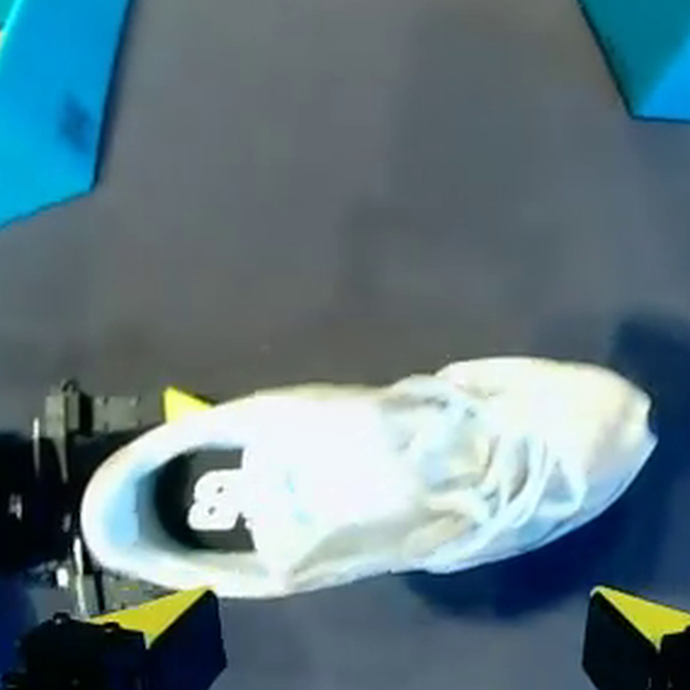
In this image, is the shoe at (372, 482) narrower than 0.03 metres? no
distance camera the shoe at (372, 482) 0.212 metres
